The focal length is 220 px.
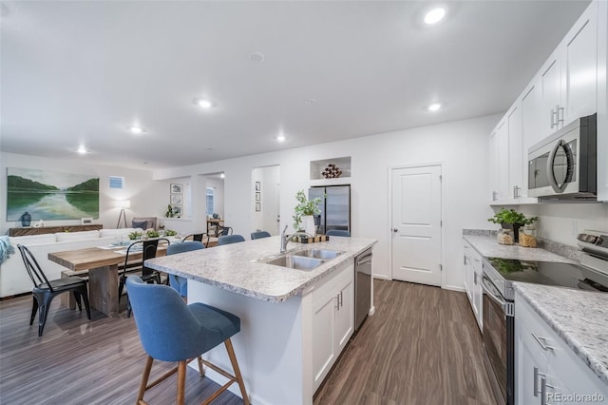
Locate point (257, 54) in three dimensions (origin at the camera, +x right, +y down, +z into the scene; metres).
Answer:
(-0.41, -1.31, 1.99)

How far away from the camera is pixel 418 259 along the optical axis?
3846 millimetres

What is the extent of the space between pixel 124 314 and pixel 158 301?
2.59m

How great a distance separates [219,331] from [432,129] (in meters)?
4.11

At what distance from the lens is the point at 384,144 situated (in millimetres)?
4176

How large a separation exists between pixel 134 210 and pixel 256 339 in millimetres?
8503

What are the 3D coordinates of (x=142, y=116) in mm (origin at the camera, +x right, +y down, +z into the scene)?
(-2432, -1291, 3367)

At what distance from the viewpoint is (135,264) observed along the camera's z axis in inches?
126

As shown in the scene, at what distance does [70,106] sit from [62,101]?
0.60 ft

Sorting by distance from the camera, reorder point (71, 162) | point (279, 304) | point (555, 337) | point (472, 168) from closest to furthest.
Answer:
1. point (555, 337)
2. point (279, 304)
3. point (472, 168)
4. point (71, 162)

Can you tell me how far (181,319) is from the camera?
1.15 m

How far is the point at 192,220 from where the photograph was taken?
7273mm

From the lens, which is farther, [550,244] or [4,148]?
[4,148]

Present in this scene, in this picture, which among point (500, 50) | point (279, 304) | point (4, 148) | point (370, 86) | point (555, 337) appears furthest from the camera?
point (4, 148)

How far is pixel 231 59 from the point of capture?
2.06 meters

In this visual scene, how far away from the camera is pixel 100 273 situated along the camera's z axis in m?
2.97

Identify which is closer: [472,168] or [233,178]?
[472,168]

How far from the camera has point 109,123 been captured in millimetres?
3621

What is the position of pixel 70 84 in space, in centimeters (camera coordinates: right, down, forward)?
(-256, -130, 246)

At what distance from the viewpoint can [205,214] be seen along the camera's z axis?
7.48 metres

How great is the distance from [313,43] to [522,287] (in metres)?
2.21

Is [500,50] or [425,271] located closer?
[500,50]

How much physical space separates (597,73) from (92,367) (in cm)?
403
